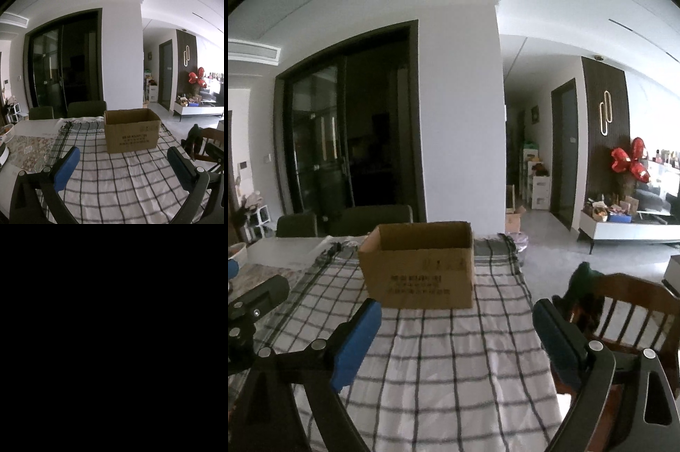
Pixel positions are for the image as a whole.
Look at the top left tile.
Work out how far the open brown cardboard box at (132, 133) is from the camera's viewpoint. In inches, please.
Roughly 16.8 inches from the viewpoint.
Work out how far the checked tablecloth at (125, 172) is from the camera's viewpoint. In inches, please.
Roughly 14.3 inches from the viewpoint.
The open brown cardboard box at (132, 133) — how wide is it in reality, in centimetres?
22.9 centimetres or so.
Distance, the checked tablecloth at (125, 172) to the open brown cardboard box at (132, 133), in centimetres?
They're about 15.9 centimetres apart.
